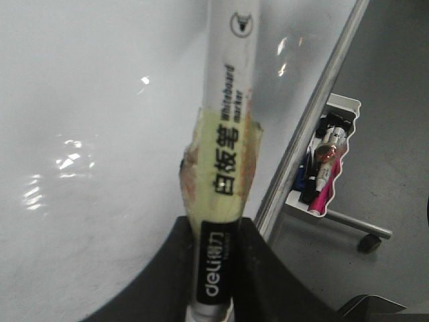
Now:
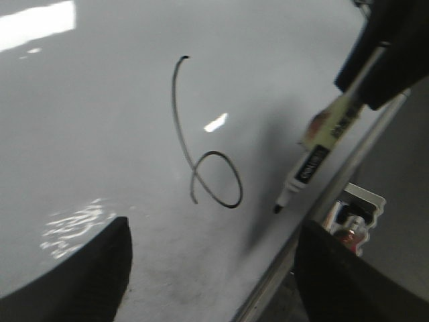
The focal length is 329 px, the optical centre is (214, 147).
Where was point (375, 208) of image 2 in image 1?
[354, 115]
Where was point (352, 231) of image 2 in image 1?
[333, 145]
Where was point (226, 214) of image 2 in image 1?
hidden
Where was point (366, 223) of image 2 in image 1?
[346, 133]
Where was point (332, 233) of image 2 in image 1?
[313, 151]
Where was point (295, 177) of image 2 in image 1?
moved
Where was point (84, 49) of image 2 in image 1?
out of view
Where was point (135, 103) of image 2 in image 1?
[42, 54]
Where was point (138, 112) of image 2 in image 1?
[50, 66]
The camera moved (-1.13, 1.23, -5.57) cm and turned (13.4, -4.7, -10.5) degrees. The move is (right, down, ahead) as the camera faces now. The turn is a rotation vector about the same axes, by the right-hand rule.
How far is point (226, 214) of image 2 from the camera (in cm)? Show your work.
In image 1: hidden, so can't triangulate
Depth ~ 28.2 cm
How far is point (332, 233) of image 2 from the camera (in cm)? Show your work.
In image 1: (313, 151)
Lens distortion: small
Corrected for the turn = (313, 151) rotated by (-13.4, 4.7, 10.5) degrees = (338, 253)
Disparity in y = 253 - 233 = 20 px
Pixels from centre = 253 - 147 = 106 px
Depth = (focal length * move down - pixels from centre * move ahead) / disparity = (329 * 1.23 - 106 * (-5.57)) / 20 = (404.67 - (-590.42)) / 20 = 995.09 / 20 = 49.8 cm
